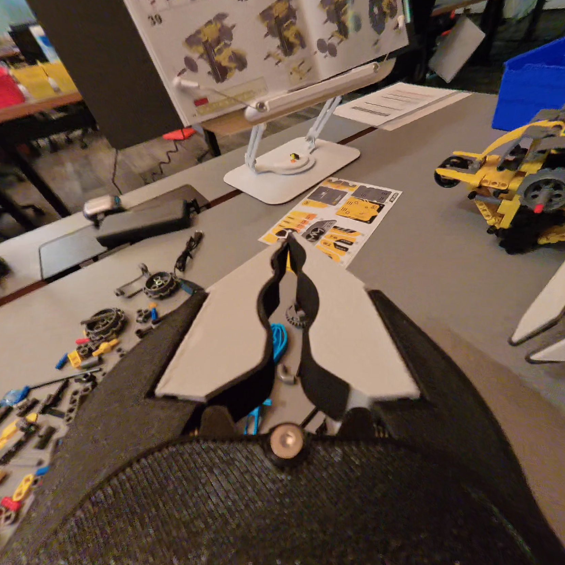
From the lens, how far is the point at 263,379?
2.85 inches

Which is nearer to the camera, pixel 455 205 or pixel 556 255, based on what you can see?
pixel 556 255

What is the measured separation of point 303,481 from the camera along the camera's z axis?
0.049 m

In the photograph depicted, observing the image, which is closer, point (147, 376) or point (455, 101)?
point (147, 376)

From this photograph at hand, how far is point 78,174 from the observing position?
255.3 cm

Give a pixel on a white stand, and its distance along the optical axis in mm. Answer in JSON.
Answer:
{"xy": [293, 174], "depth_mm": 475}

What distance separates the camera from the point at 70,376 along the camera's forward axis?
0.274 metres

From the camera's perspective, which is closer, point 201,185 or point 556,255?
point 556,255

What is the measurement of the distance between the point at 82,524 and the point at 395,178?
483mm

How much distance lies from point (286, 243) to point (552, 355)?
17.4 centimetres

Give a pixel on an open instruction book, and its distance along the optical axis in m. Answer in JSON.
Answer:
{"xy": [265, 29], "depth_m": 0.296}

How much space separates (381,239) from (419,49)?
2356 mm

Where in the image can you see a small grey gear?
(295, 315)

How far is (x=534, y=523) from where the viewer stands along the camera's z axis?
47 mm

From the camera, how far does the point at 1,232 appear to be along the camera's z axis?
2.018 m

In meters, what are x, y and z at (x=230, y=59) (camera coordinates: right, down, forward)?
(-0.059, -0.252, 0.295)

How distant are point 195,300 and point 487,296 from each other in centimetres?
28.7

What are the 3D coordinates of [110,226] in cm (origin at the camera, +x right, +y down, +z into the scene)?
(-25.4, -8.6, 41.0)

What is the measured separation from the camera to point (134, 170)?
244.8 cm

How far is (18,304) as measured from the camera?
0.357m

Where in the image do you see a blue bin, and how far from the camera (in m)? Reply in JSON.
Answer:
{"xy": [562, 79], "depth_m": 0.375}
